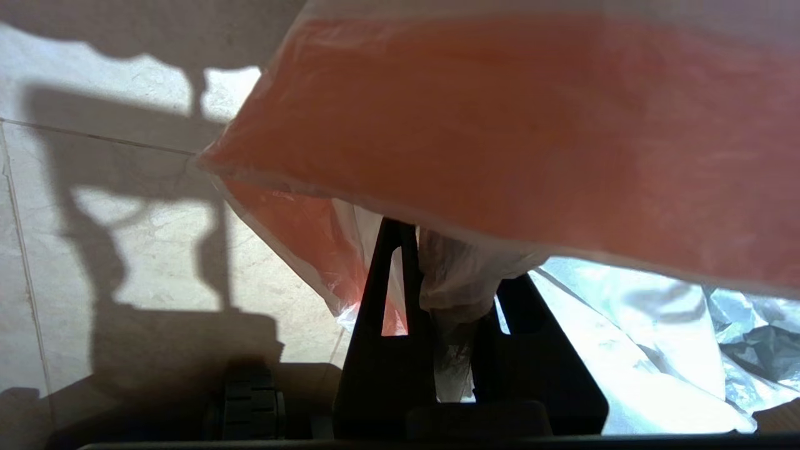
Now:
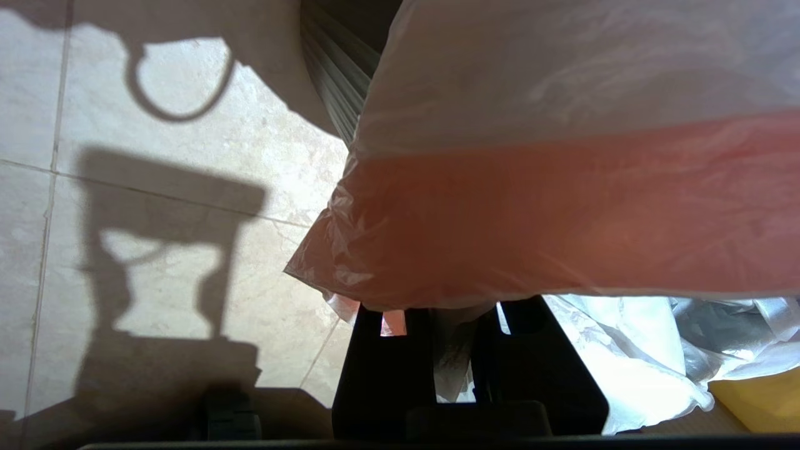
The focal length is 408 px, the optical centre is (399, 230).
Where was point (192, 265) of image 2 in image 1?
[183, 227]
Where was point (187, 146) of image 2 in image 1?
[144, 78]
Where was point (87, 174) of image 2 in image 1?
[37, 119]
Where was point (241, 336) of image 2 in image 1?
[254, 307]
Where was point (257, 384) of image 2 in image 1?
[282, 359]
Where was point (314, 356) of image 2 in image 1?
[340, 328]
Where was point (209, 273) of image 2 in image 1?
[204, 235]
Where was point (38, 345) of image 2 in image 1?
[41, 321]
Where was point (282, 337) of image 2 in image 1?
[301, 307]
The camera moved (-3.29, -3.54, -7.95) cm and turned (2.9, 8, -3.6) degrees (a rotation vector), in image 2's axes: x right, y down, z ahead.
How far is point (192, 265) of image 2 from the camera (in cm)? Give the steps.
Match in image 1: (183, 227)
Lens distortion: small
With the camera's turn undone = (183, 227) rotated by (-2.9, -8, 3.6) degrees = (104, 232)
Shift in x = 104 - 192 = -88 px
Pixels from centre = 104 - 399 = -295 px
Depth = (focal length * move right - pixels from centre * move ahead) / shift = (408 * (-3.29) - (-295) * (-7.95)) / (-88) = (-1342.32 - 2345.25) / (-88) = -3687.57 / (-88) = 41.9 cm
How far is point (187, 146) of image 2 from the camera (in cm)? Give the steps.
Match in image 1: (144, 78)
Lens distortion: small
With the camera's turn undone = (144, 78) rotated by (-2.9, -8, 3.6) degrees = (74, 68)
Shift in x = 74 - 187 = -113 px
Pixels from centre = 74 - 399 = -325 px
Depth = (focal length * move right - pixels from centre * move ahead) / shift = (408 * (-3.29) - (-325) * (-7.95)) / (-113) = (-1342.32 - 2583.75) / (-113) = -3926.07 / (-113) = 34.7 cm
